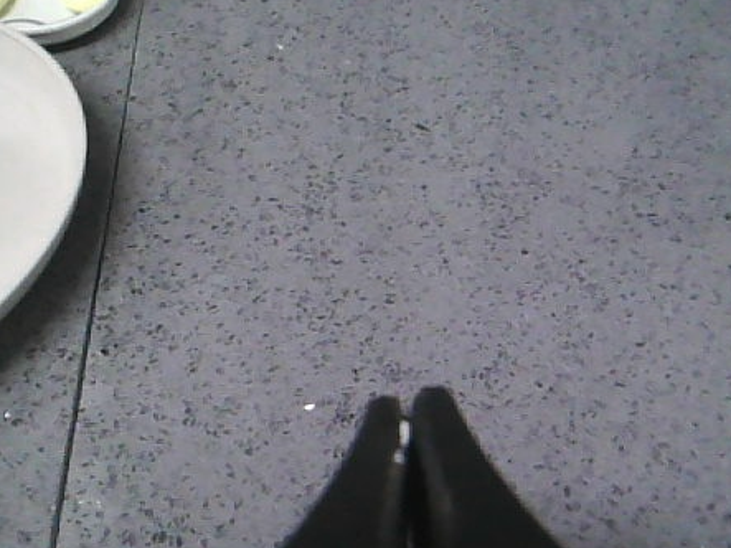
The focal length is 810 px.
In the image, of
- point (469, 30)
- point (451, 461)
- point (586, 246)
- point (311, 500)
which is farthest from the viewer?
point (469, 30)

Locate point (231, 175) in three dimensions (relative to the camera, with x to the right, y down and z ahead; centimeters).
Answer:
(-5.3, -3.9, 32.5)

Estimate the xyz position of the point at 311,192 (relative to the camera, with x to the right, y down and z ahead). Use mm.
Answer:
(-21, -32, 320)

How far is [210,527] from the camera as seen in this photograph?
247mm

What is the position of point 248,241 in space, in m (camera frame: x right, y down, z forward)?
(-0.044, -0.012, 0.306)

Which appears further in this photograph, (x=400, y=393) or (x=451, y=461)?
(x=400, y=393)

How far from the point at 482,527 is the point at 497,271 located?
0.734 ft

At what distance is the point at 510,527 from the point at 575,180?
0.263 metres

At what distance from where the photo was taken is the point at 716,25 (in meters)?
0.382

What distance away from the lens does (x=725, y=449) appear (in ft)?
0.850

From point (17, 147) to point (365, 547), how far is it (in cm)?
29.4

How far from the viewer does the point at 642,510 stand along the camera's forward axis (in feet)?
0.813

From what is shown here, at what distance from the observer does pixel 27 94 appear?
33.1cm

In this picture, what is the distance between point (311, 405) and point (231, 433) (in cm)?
2.6

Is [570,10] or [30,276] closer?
[30,276]

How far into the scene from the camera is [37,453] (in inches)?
10.24

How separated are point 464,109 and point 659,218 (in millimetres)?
94

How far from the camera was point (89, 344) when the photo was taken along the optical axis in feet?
0.926

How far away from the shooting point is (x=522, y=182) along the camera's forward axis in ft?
1.063

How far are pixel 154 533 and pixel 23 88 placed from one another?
7.45 inches

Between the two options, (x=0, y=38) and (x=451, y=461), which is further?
(x=0, y=38)

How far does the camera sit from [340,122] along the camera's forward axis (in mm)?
343

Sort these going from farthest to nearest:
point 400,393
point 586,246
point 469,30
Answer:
point 469,30, point 586,246, point 400,393
